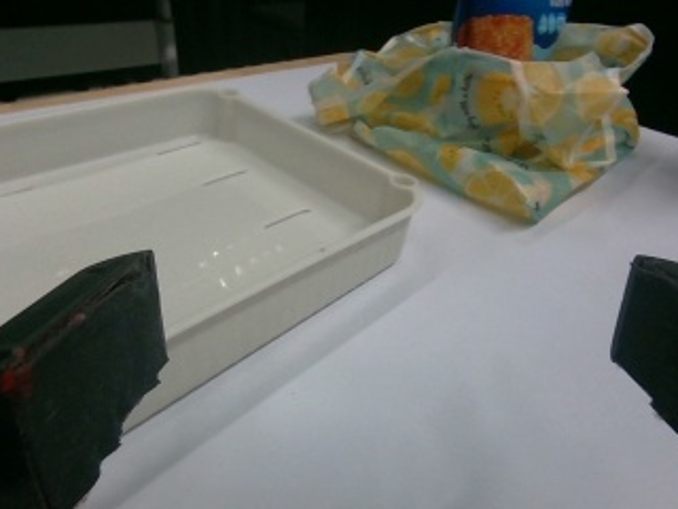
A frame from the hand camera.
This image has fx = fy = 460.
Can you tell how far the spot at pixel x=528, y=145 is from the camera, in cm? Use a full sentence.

The spot at pixel x=528, y=145 has a depth from the camera of 33.1 centimeters.

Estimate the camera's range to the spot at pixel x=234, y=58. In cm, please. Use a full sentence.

Relative to the camera, the spot at pixel x=234, y=58 sits at a depth of 242.8 centimeters.

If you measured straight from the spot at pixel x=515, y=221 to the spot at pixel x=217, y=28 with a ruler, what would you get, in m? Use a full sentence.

distance from the spot at pixel x=515, y=221 to the spot at pixel x=217, y=28 is roughly 2.393 meters

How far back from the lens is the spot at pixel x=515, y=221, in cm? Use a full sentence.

Looking through the camera, the spot at pixel x=515, y=221 is about 30.9 centimeters away.

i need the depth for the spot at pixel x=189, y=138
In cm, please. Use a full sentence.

The spot at pixel x=189, y=138 is at a depth of 34.6 centimeters.

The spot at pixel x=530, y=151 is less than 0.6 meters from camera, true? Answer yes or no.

Yes

